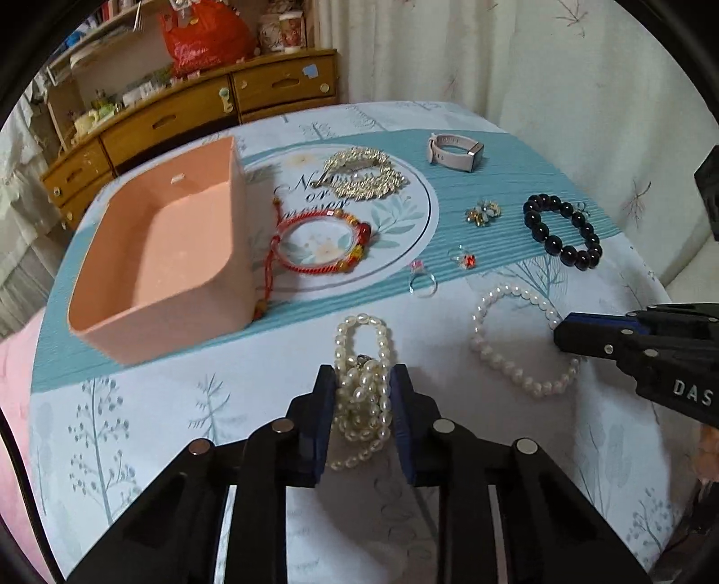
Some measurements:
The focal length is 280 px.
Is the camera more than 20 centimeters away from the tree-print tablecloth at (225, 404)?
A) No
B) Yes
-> A) No
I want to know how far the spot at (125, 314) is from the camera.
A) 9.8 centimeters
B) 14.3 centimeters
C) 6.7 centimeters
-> A) 9.8 centimeters
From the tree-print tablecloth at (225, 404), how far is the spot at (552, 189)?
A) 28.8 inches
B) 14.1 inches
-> B) 14.1 inches
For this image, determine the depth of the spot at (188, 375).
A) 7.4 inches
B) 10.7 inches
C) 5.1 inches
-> C) 5.1 inches
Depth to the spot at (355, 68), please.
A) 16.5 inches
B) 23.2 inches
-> B) 23.2 inches
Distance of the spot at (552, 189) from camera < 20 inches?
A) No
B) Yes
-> B) Yes
